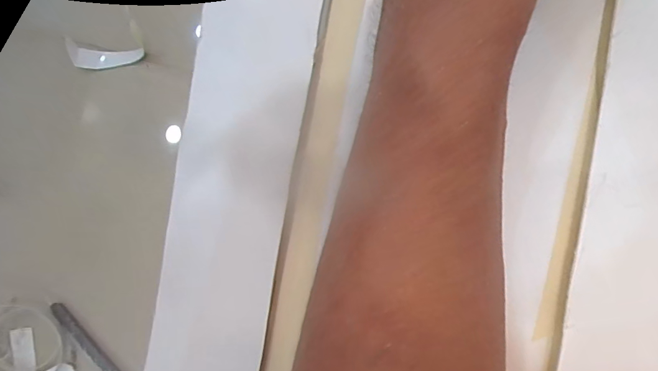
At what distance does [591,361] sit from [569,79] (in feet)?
0.420

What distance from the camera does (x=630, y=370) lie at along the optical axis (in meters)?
0.172

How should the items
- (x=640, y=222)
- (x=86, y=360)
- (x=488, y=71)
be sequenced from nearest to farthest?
(x=488, y=71) → (x=640, y=222) → (x=86, y=360)

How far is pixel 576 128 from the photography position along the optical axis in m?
0.178

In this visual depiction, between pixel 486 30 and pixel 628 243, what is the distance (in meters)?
0.132

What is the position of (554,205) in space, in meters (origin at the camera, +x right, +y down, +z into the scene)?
(0.105, 0.009, 0.180)

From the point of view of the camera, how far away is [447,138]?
0.107 metres

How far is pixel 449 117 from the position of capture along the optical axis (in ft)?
0.347

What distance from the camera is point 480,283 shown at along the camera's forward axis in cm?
11.4

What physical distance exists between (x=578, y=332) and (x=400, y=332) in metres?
0.114

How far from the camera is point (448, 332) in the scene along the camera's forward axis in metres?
0.109

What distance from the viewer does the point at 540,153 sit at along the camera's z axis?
18.1 cm

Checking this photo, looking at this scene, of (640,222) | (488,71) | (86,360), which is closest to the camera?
(488,71)

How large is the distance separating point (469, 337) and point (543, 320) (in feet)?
0.298

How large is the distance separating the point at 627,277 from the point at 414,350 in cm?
12.8

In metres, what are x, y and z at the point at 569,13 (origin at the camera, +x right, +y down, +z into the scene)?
(0.112, -0.080, 0.180)

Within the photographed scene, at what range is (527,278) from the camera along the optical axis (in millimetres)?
177

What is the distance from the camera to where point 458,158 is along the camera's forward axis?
10.7 cm

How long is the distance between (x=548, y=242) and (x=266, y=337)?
0.137 m

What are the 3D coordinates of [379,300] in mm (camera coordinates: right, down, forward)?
(15, 33, 110)

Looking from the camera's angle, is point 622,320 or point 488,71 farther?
point 622,320

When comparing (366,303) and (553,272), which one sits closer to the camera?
(366,303)
